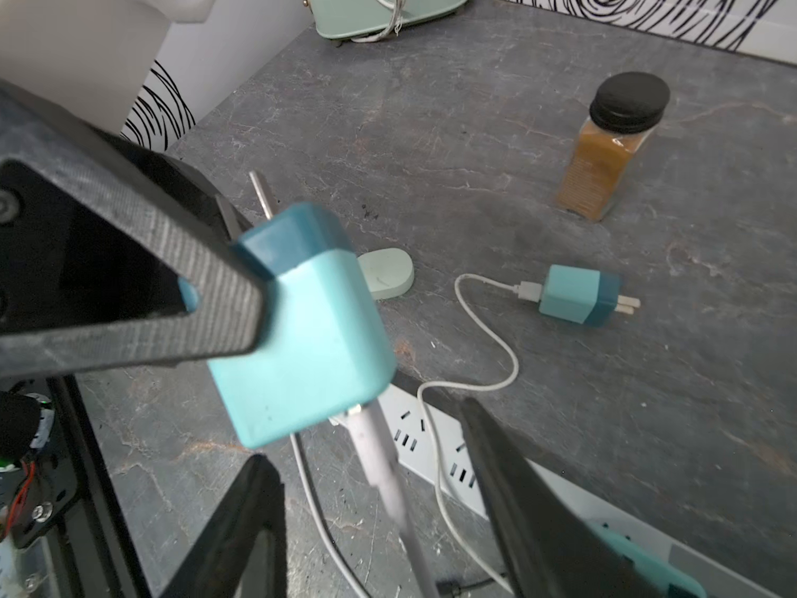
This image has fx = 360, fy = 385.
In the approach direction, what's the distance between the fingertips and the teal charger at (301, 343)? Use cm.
0.8
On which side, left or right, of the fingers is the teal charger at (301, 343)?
left
